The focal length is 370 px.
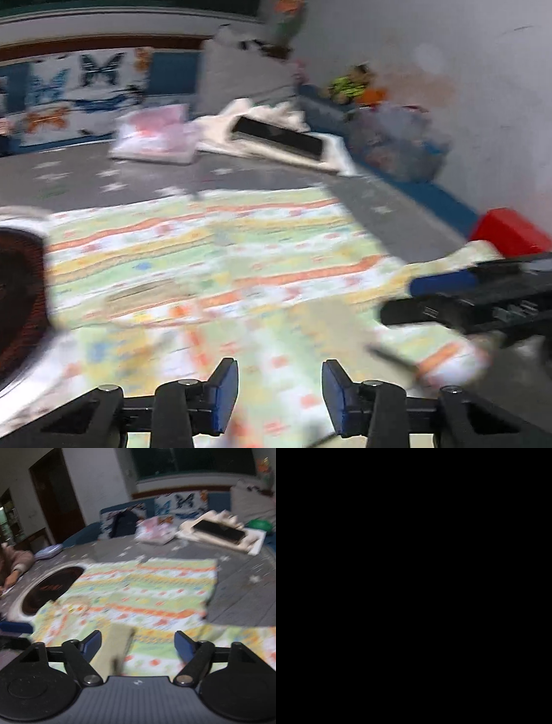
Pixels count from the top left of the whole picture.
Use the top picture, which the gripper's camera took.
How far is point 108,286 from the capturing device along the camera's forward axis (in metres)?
0.26

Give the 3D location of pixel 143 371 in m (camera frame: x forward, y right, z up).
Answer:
(0.198, -0.082, -0.088)

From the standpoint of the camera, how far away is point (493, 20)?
1233 millimetres

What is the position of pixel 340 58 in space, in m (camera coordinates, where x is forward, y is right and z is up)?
(2.047, 0.385, 1.021)

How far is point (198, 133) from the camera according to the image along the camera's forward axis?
501 mm

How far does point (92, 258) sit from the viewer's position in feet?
0.94

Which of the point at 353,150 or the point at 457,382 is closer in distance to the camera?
the point at 457,382

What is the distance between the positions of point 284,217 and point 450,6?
1.67 metres

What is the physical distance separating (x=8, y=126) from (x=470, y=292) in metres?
1.51

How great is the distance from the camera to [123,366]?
0.653 ft

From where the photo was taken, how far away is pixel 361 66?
1860 mm

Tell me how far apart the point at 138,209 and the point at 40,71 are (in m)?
1.54

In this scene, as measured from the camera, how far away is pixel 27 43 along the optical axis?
149.5 centimetres

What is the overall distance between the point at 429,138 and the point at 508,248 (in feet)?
2.09

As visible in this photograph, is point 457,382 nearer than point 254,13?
Yes

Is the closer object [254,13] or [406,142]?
[406,142]

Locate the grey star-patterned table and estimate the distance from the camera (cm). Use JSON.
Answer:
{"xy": [33, 179], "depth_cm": 40.0}

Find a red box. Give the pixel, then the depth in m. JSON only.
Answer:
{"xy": [510, 233], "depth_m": 1.082}

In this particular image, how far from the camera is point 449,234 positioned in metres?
0.48
